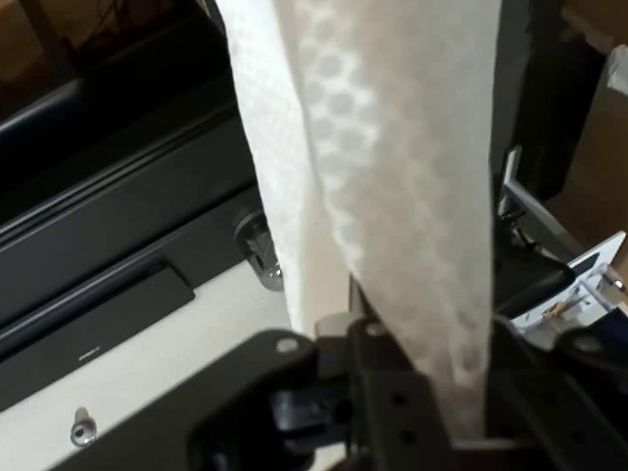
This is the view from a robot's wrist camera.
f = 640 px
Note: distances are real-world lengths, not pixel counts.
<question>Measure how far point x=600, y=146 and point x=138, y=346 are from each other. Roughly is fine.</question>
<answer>About 250 cm.</answer>
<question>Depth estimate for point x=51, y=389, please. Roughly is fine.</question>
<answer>About 143 cm.</answer>
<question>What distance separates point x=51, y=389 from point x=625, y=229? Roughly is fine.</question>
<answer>About 282 cm.</answer>
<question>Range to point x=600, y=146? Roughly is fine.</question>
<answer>About 309 cm.</answer>
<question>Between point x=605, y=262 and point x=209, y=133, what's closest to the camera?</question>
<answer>Point x=209, y=133.</answer>
